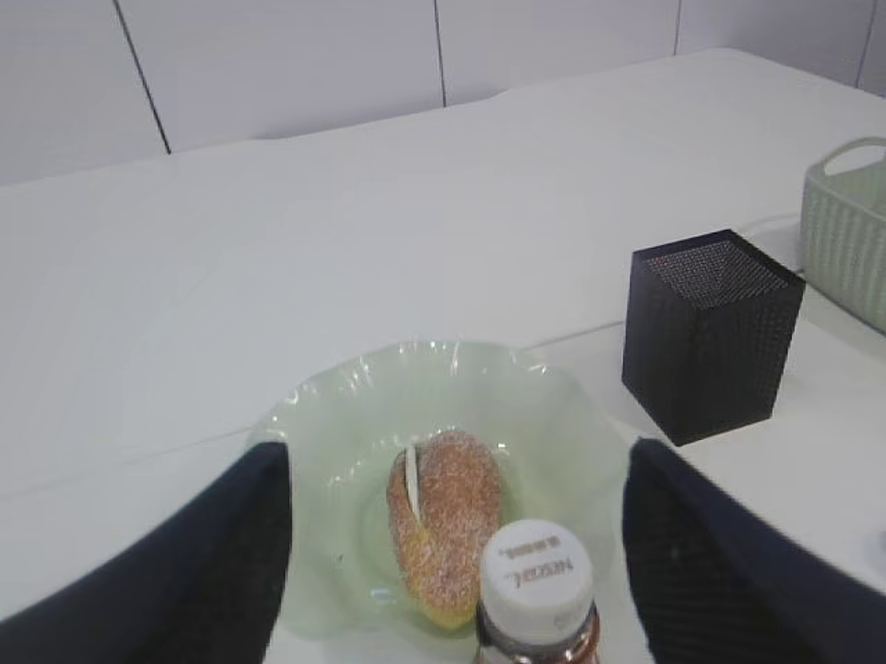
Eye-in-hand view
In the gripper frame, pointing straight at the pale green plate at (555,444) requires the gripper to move down.
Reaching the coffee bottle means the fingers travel 2.3 cm to the right, 6.6 cm down and 4.4 cm forward.
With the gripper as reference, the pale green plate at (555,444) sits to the right.
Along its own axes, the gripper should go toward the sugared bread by 0.4 cm to the left and 14.5 cm down.
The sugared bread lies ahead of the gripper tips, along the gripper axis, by 17.5 cm.
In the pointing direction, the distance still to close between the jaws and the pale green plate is 25.4 cm.
